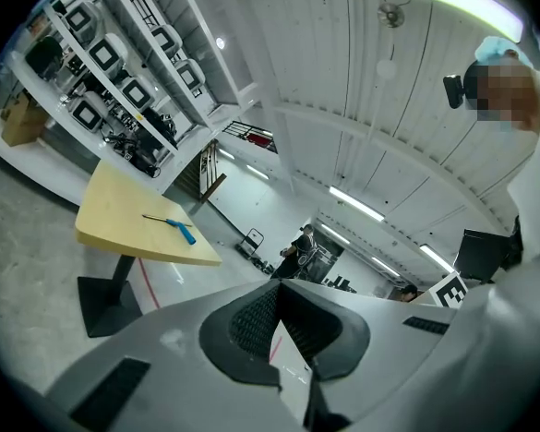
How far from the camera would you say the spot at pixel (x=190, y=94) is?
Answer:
0.87m
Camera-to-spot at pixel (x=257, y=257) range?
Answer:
4.16m
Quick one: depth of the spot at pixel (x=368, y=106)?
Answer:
1.23m
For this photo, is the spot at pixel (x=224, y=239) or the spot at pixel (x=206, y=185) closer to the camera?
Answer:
The spot at pixel (x=224, y=239)
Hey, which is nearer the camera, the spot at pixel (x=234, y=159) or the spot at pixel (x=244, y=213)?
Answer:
The spot at pixel (x=244, y=213)
